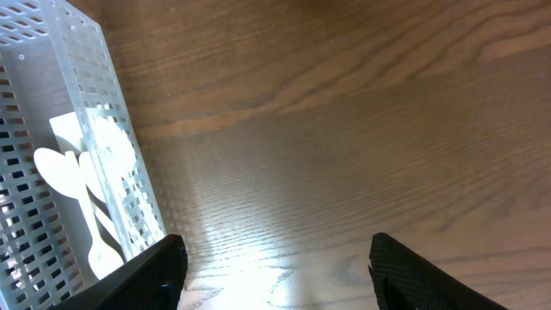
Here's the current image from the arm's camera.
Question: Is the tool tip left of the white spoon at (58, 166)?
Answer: Nope.

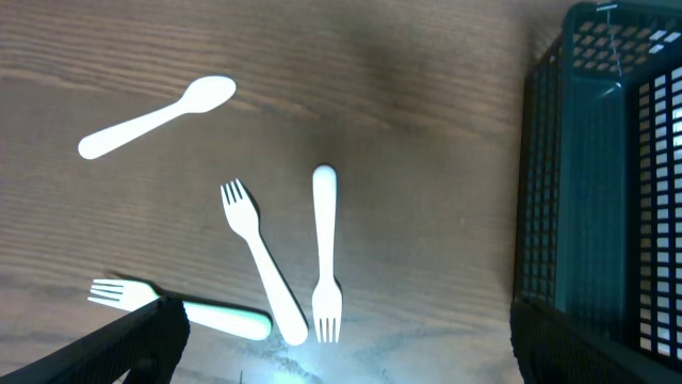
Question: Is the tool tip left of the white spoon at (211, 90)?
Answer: Nope.

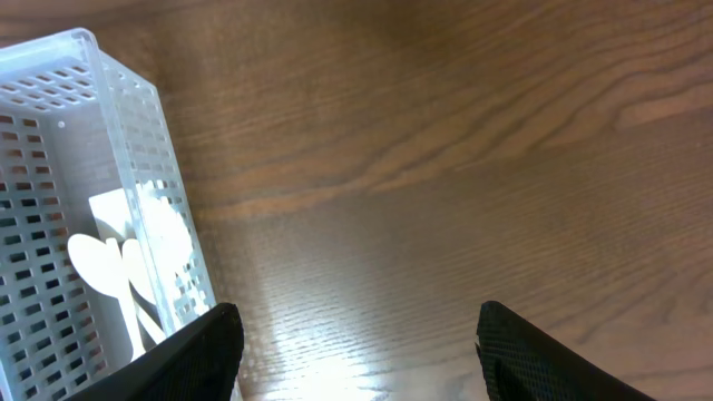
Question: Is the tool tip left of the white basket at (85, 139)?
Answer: Nope.

